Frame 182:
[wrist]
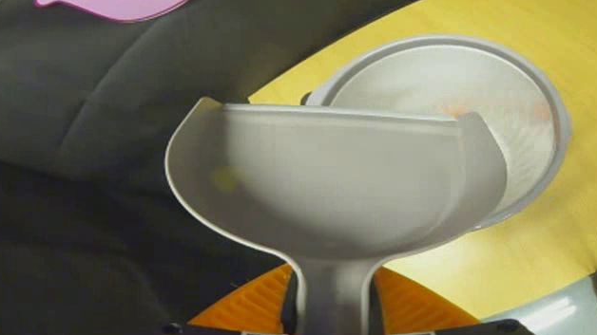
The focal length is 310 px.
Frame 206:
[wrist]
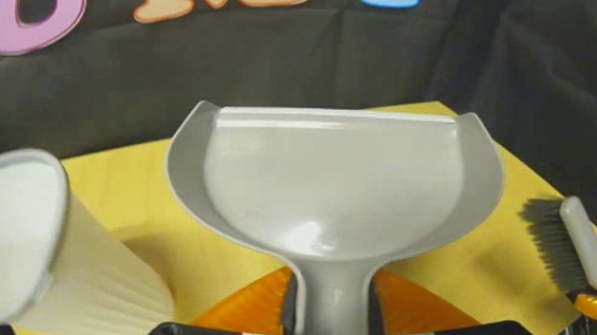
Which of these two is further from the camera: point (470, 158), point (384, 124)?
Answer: point (384, 124)
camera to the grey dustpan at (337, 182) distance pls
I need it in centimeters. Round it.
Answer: 18 centimeters
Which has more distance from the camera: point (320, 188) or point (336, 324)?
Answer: point (320, 188)
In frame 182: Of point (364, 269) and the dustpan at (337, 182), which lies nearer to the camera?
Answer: point (364, 269)
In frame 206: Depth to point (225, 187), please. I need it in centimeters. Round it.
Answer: 19 centimeters
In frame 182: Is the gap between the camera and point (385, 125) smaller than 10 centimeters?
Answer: no
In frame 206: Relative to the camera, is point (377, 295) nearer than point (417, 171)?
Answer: yes
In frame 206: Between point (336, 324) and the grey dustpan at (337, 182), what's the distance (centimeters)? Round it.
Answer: 10 centimeters
